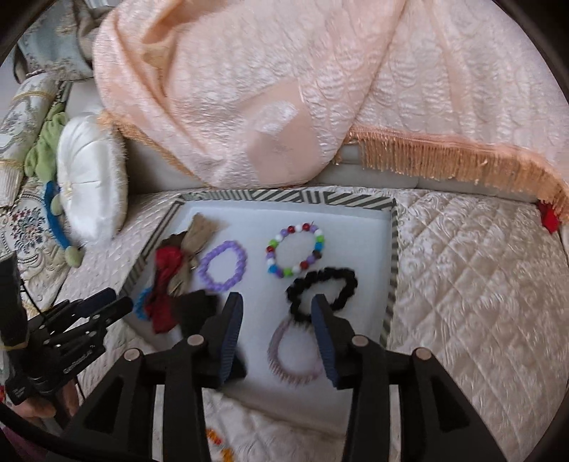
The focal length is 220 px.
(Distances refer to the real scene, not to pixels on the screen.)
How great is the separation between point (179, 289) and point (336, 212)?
21.5 centimetres

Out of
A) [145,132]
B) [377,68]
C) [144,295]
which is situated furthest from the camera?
[145,132]

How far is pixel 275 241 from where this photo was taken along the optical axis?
10.10 inches

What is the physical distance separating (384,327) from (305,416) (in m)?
0.103

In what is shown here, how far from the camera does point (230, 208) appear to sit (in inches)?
12.68

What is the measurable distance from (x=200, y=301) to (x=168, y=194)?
1.264 ft

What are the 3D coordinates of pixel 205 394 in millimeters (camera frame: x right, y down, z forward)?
(-73, 159, 180)

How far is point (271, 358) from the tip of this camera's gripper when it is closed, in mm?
88

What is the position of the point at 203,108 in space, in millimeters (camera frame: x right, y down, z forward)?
(-107, -201, 269)

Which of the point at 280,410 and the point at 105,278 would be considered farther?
the point at 105,278

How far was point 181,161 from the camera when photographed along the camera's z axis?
32.1 centimetres

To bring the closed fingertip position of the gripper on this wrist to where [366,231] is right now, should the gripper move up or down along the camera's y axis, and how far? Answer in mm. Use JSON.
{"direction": "up", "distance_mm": 49}

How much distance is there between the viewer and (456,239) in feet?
0.605

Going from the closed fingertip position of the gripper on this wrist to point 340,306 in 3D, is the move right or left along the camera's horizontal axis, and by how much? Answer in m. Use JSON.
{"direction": "right", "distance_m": 0.058}

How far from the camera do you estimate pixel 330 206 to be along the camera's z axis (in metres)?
0.249

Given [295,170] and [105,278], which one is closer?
[295,170]

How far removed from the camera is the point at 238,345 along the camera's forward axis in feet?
0.657

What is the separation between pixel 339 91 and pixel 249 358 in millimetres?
274

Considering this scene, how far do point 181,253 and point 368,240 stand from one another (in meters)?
0.218

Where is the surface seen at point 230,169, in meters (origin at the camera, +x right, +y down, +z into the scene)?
(-0.066, -0.109, 0.304)

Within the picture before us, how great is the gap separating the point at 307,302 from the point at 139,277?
9.98 inches

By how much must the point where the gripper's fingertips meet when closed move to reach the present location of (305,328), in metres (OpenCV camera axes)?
(0.027, 0.043, 0.060)

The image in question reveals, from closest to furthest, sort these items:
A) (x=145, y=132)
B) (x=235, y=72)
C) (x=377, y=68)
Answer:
(x=377, y=68) → (x=235, y=72) → (x=145, y=132)

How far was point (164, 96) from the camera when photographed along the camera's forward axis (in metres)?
0.278

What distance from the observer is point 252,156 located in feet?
0.894

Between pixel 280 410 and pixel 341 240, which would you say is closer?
pixel 280 410

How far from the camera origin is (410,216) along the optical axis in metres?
0.224
